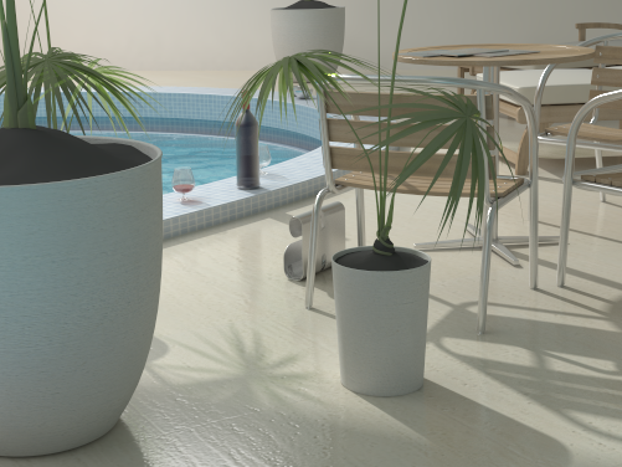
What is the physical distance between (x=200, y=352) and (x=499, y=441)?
92cm

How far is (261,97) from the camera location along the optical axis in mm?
2706

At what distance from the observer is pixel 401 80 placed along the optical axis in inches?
124

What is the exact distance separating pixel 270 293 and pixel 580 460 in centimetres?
139

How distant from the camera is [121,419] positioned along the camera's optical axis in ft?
8.68

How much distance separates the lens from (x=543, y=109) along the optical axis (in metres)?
5.41

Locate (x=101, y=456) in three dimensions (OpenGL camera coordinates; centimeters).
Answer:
(-47, -50, -245)

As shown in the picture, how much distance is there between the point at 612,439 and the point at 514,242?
1.66 m

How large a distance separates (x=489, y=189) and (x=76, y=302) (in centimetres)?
156

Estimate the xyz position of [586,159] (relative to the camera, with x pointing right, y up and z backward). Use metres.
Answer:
(1.41, 0.39, -5.85)

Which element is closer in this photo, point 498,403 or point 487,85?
point 498,403

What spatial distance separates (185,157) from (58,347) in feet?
17.7

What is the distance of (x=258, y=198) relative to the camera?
15.6ft

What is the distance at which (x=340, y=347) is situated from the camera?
2.83 metres

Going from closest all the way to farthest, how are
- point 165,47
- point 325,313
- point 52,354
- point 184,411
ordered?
point 52,354 < point 184,411 < point 325,313 < point 165,47

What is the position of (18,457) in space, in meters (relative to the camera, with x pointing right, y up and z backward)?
(-0.65, -0.50, -2.44)

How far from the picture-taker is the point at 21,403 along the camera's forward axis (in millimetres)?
2315

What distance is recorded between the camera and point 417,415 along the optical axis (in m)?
2.68

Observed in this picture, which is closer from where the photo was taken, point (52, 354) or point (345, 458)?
point (52, 354)

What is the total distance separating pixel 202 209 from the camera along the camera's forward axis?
176 inches

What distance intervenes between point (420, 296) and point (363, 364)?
8.7 inches

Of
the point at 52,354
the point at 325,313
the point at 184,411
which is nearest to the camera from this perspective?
the point at 52,354

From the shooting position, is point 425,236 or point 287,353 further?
point 425,236
